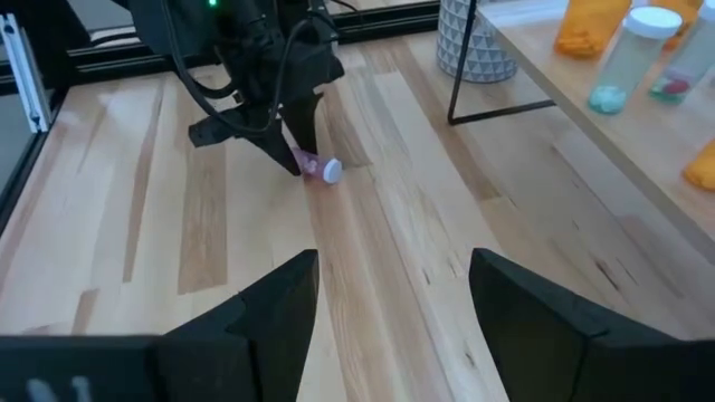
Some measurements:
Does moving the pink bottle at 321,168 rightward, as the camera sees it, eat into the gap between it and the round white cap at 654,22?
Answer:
yes
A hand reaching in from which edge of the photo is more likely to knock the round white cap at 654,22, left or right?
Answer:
right
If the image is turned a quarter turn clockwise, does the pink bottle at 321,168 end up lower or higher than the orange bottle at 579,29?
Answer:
higher
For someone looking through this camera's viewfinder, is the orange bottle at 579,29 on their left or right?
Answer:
right
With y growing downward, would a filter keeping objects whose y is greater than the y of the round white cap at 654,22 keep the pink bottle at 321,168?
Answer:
yes
